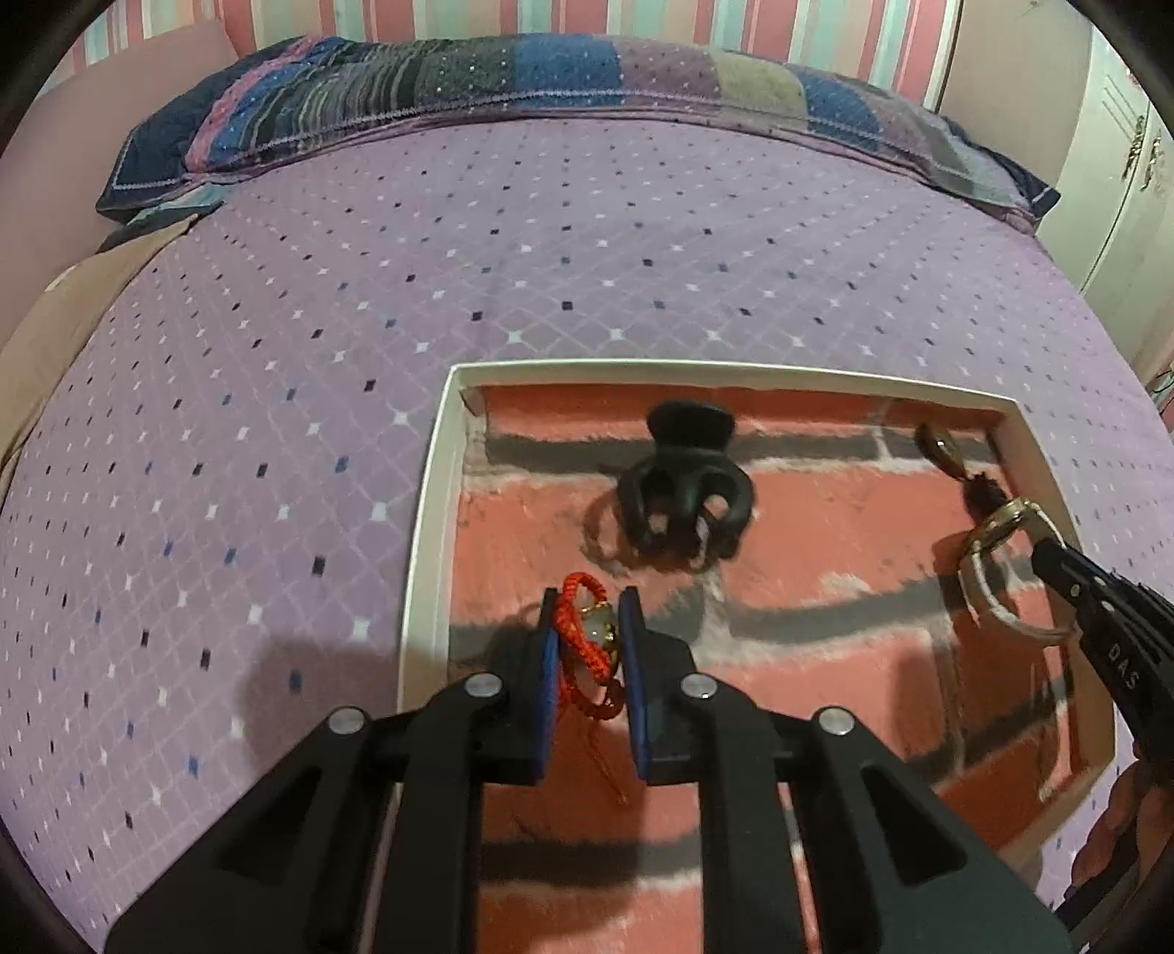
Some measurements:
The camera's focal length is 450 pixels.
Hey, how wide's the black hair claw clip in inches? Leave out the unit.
1.8
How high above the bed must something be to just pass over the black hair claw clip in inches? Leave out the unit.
1.7
